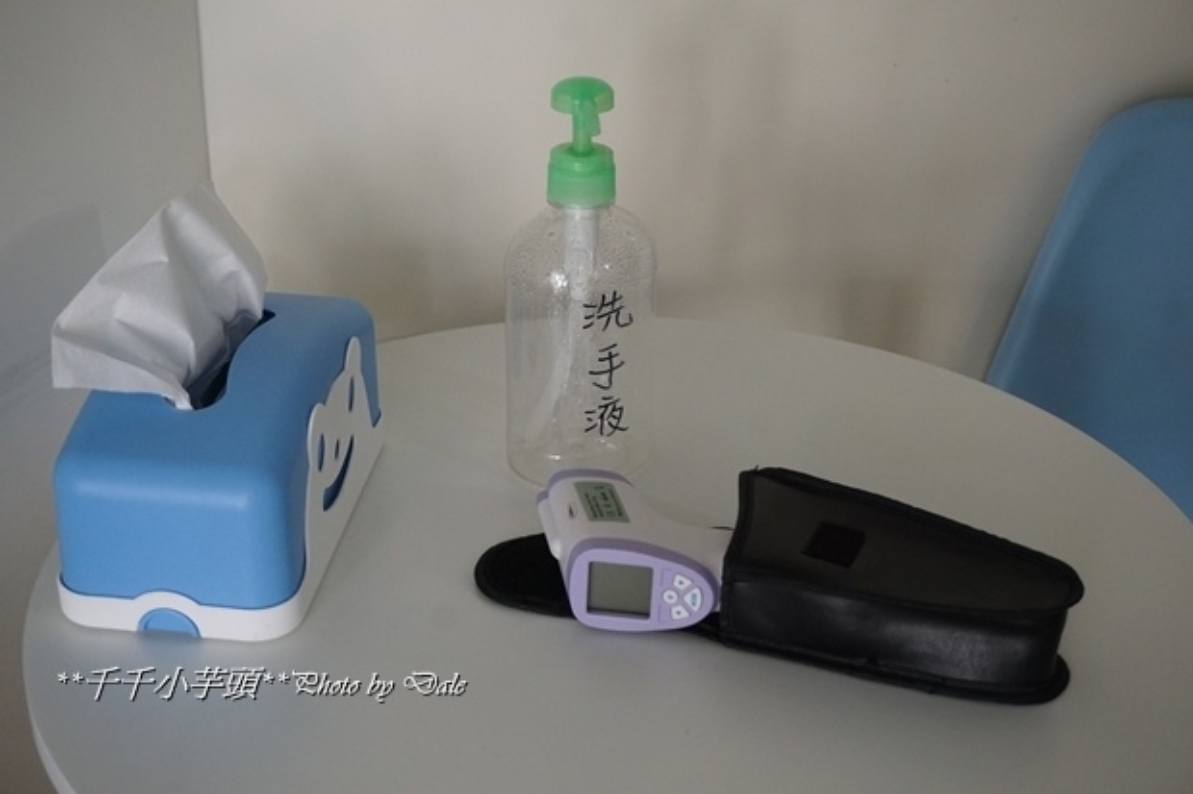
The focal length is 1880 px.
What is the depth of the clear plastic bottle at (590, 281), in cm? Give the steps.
Edges: (580, 76), (580, 468)
Real size ≈ 21.5 cm
Size in the image = 468 − 76 = 392 px
Depth = focal length × real size ÷ size in the image = 1880 × 21.5 ÷ 392 = 103.1 cm
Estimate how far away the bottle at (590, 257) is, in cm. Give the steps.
Edges: (577, 77), (577, 469)
Real size ≈ 21.4 cm
Size in the image = 469 − 77 = 392 px
Depth = focal length × real size ÷ size in the image = 1880 × 21.4 ÷ 392 = 102.6 cm
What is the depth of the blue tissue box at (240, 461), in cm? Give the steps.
Edges: (270, 292), (270, 640)
Real size ≈ 18.2 cm
Size in the image = 640 − 292 = 348 px
Depth = focal length × real size ÷ size in the image = 1880 × 18.2 ÷ 348 = 98.3 cm
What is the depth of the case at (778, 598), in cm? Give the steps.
Edges: (478, 559), (1071, 671)
Real size ≈ 30.1 cm
Size in the image = √((1071 − 478)² + (671 − 559)²) = 603 px
Depth = focal length × real size ÷ size in the image = 1880 × 30.1 ÷ 603 = 93.8 cm
